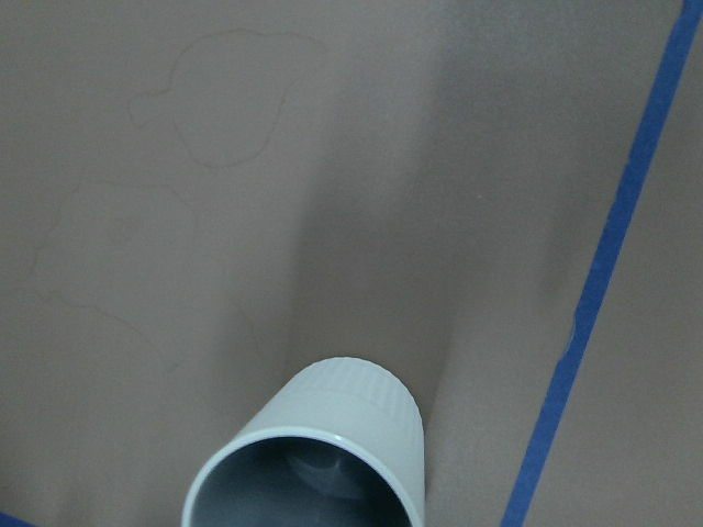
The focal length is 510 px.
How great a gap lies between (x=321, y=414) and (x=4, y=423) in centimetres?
22.5

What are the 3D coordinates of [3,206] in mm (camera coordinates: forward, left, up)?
(280, 193, 30)

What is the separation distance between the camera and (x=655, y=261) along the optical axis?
0.766 feet

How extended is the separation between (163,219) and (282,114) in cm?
8.4

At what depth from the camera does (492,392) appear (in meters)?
0.250

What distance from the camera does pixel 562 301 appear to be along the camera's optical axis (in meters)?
0.241

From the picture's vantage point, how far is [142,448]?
0.924 ft

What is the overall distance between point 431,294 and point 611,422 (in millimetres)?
105

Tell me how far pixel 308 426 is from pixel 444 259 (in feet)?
0.375

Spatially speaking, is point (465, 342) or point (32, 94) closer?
point (465, 342)

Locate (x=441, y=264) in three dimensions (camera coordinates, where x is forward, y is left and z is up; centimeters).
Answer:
(24.8, -4.3, -0.1)

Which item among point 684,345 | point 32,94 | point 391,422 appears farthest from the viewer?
point 32,94

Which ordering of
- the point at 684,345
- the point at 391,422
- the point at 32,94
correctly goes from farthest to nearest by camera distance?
the point at 32,94 > the point at 684,345 > the point at 391,422

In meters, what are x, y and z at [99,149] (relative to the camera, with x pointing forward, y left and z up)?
(0.268, 0.134, 0.059)

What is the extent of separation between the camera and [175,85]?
25.9 centimetres

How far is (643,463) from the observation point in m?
0.243

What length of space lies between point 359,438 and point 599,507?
0.156m

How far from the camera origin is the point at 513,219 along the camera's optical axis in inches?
9.48

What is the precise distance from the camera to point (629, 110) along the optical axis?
228mm

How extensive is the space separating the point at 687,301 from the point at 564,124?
0.099 metres

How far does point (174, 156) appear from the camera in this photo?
0.263 meters

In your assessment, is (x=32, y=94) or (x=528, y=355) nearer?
(x=528, y=355)

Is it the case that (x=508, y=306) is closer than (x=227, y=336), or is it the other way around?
(x=508, y=306)
